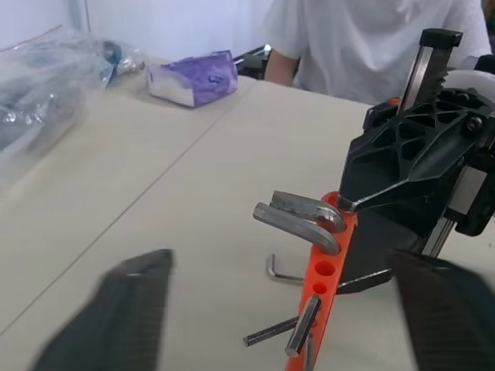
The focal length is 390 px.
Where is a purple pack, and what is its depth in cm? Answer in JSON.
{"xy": [192, 81], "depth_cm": 53.6}
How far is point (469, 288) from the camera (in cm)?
7.3
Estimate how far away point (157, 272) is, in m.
0.08
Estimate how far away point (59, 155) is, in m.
0.42
